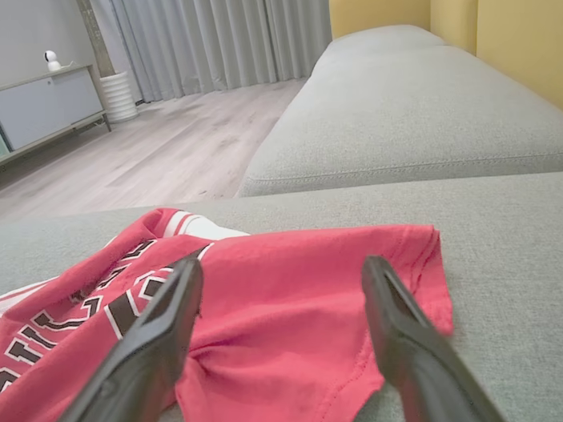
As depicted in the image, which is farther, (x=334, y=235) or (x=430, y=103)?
(x=430, y=103)

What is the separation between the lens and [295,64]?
3697 mm

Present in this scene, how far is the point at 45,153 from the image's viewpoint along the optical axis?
2.820m

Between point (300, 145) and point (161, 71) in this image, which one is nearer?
point (300, 145)

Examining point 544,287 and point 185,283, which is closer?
point 185,283

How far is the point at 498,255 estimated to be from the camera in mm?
279

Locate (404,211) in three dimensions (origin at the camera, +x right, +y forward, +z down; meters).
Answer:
(0.114, 0.366, 0.001)

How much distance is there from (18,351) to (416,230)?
27.7 cm

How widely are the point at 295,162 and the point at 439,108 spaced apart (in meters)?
0.271

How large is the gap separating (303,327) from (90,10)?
12.349ft

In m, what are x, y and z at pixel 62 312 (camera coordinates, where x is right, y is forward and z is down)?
(-0.163, 0.285, 0.076)

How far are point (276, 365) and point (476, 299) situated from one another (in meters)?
0.133

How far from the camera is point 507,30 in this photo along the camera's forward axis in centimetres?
105.3

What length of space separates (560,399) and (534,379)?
1.4cm

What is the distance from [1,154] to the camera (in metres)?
2.154

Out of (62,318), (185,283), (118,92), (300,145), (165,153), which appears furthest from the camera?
(118,92)

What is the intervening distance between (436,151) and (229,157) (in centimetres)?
143.8

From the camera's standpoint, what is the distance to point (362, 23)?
8.693 feet

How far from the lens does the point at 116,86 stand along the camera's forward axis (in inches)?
128.37

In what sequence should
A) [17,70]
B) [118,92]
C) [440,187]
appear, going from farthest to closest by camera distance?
[118,92], [17,70], [440,187]

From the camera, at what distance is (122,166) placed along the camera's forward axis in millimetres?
2118

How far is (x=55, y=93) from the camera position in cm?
254.9

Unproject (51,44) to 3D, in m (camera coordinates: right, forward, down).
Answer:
(-1.692, 2.925, -1.225)
